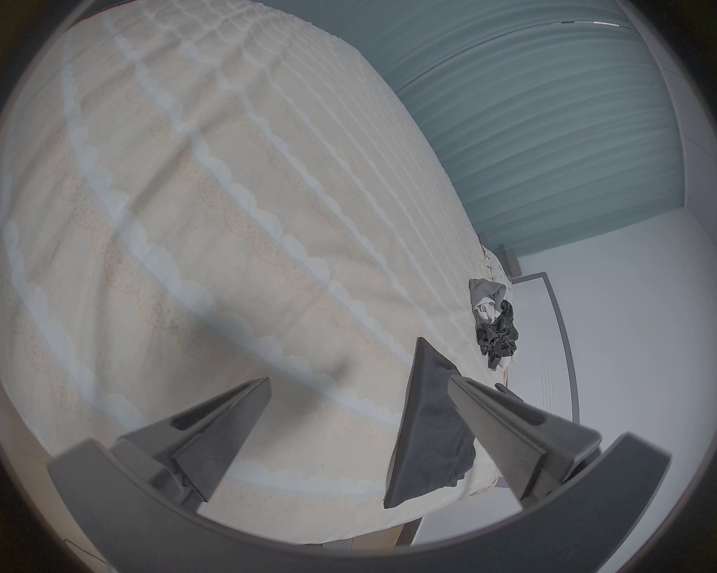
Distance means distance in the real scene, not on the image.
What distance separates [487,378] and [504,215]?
1.37 m

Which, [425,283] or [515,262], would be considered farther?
[515,262]

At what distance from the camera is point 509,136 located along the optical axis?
0.88 metres

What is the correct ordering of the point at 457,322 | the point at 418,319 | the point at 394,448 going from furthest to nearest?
the point at 457,322 > the point at 418,319 > the point at 394,448

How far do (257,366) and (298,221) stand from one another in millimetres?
118

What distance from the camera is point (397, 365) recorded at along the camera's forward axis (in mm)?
214

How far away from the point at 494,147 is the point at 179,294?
1.69 meters

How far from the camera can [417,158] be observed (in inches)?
21.46

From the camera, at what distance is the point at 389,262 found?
9.76 inches

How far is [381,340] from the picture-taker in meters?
0.20

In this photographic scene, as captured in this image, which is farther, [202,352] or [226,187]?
[226,187]

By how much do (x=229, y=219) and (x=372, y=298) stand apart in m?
0.15

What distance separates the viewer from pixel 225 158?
11.6 centimetres

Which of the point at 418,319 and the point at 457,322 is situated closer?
the point at 418,319

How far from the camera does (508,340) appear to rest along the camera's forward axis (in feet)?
2.04

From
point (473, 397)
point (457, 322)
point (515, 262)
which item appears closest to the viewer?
point (473, 397)

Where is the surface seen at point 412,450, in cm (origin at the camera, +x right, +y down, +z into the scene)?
(6.3, 18.8, 17.6)

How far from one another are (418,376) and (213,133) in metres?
0.33

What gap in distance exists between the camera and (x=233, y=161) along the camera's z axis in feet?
0.40

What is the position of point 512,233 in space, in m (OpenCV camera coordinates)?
(1.352, -0.458, 1.370)

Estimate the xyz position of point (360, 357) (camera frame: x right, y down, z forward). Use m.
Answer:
(0.003, 0.066, 0.176)

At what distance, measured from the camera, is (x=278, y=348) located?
0.12m

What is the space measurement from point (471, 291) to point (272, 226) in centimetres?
63.8
